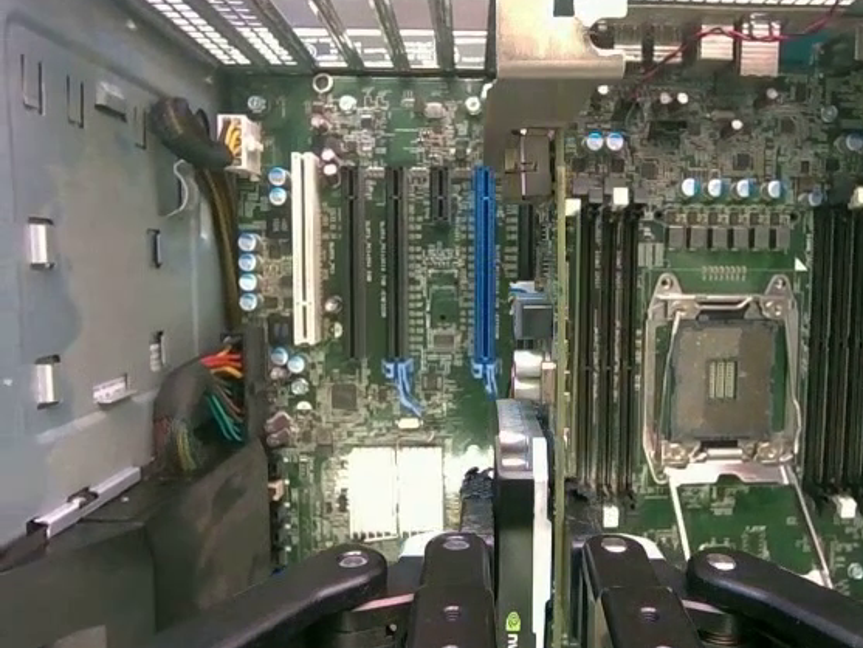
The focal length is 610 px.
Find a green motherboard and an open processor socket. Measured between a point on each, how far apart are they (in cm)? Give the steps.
Green motherboard: pixel (434, 303), depth ~ 29.0 cm
Open processor socket: pixel (721, 380), depth ~ 29.7 cm
Offset across the image ~ 14.4 cm
Depth offset = 29.7 - 29.0 = 0.7 cm
Straight-line distance = sqrt(offset across the image**2 + depth offset**2) = sqrt(14.4**2 + 0.7**2) = 14.4 cm
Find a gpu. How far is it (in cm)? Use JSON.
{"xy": [524, 456], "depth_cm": 13.3}
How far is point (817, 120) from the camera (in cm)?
29.1
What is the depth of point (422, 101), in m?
0.283
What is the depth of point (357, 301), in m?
0.286
